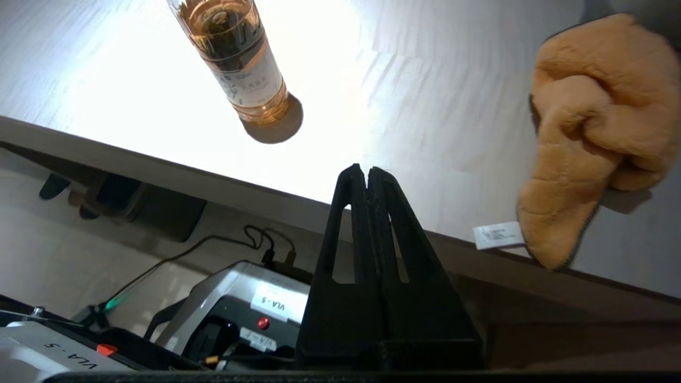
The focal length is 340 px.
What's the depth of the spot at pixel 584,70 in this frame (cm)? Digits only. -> 28.1
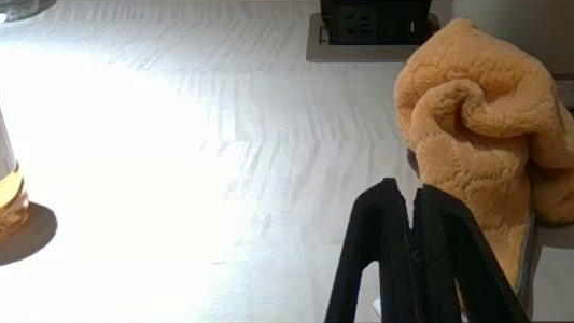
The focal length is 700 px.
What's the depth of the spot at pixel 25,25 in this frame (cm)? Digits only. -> 76.6
